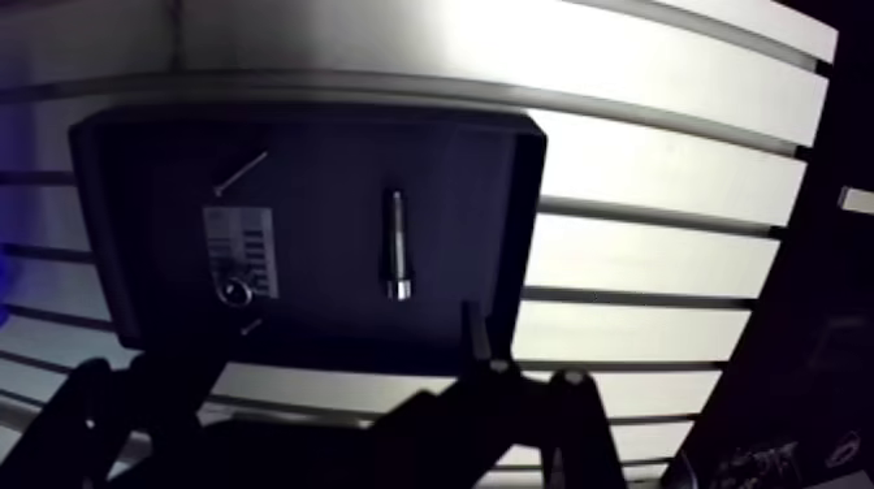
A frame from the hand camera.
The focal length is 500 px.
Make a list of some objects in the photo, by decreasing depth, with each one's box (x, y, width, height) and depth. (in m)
1. white printed label: [203, 207, 75, 91]; 0.230 m
2. silver metal bolt: [385, 190, 29, 112]; 0.228 m
3. black tray: [70, 104, 476, 271]; 0.213 m

